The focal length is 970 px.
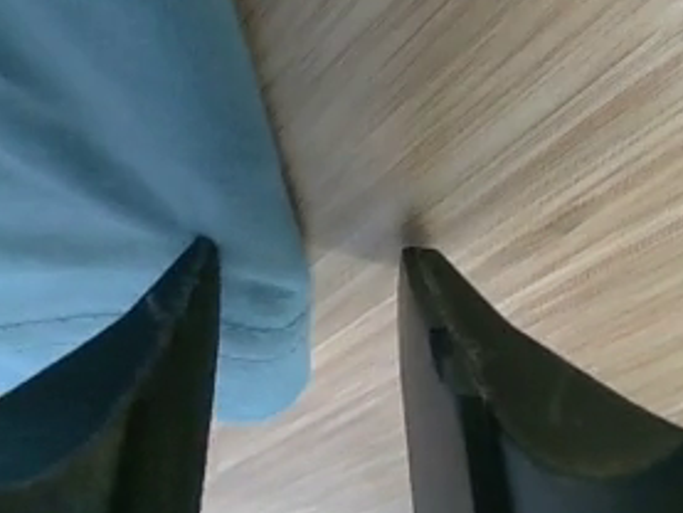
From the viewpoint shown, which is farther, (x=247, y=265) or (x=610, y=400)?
(x=247, y=265)

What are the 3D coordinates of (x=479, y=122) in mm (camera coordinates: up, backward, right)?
(17, -119, 17)

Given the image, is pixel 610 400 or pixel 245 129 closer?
pixel 610 400

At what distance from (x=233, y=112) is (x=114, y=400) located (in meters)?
0.041

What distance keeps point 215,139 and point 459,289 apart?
36 mm

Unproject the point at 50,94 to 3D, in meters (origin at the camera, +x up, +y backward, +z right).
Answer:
(0.019, -0.111, -0.034)

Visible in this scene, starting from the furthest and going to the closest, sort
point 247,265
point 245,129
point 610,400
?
point 247,265
point 245,129
point 610,400

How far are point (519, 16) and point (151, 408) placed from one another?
0.054 metres

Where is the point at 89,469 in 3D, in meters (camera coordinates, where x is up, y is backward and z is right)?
(-0.014, -0.067, -0.017)

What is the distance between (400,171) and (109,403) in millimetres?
57

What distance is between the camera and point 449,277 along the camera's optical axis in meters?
0.129

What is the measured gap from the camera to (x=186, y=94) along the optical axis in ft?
0.362

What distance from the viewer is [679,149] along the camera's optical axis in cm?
12.4

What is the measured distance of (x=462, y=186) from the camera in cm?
13.3

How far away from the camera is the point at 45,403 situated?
0.285 ft

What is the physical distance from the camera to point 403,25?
0.336ft

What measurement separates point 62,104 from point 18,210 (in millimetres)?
27

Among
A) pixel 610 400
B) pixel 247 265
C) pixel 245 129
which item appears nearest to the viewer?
pixel 610 400

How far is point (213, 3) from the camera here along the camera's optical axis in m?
0.098

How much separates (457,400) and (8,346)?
113mm

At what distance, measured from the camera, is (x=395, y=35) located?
0.342ft

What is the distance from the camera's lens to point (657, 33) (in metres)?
0.103
